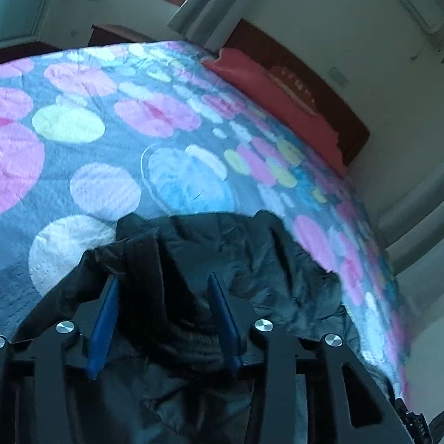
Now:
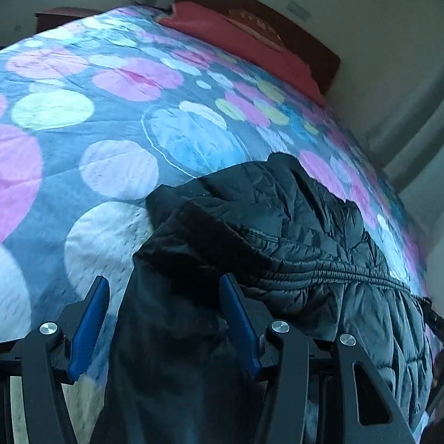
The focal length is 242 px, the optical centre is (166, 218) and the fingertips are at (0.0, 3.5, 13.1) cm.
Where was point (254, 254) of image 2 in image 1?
[187, 291]
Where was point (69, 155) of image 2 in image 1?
[66, 168]
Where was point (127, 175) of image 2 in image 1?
[108, 198]
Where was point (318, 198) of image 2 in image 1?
[293, 262]
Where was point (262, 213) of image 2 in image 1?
[218, 260]
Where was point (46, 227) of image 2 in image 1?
[26, 220]
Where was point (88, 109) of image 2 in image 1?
[98, 131]
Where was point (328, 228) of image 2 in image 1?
[296, 294]
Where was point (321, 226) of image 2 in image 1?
[287, 290]
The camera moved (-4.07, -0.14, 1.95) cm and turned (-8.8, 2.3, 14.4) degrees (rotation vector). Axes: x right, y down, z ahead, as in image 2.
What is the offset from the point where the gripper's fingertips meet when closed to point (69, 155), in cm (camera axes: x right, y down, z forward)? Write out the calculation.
In image 1: (66, 168)
Lens distortion: too large to triangulate
Depth by eye ≈ 20.3 cm
Right of the camera ≈ -8.8 cm
Down from the camera ≈ -5.8 cm
Offset = (right, down, depth) − fingertips = (-8.8, -5.8, 20.3) − (0.0, 3.5, 13.1) = (-8.8, -9.3, 7.2) cm
Would the fingertips close on that exact spot? no
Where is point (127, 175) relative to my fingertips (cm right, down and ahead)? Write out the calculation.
In image 1: (108, 198)
Lens distortion: small
Without the rotation = (108, 198) rotated by (8.8, -2.3, -14.4) degrees = (88, 177)
Disparity in x = 88 − 127 = -39 px
Pixels from centre = 88 − 166 = -78 px
Depth = (focal length × move right − pixels from centre × move ahead) / disparity = (242 × (-4.07) − (-78) × 1.95) / (-39) = (-984.94 − (-152.1)) / (-39) = -832.84 / (-39) = 21.4 cm
Right of the camera = (x − centre x) × depth / focal length = (127 − 166) × 21.4 / 242 = -3.4 cm
Down from the camera = (y − centre y) × depth / focal length = (175 − 218) × 21.4 / 242 = -3.8 cm
Offset = (right, down, depth) − fingertips = (-3.4, -3.8, 21.4) − (0.0, 3.5, 13.1) = (-3.4, -7.3, 8.3) cm
Would the fingertips close on that exact spot? no
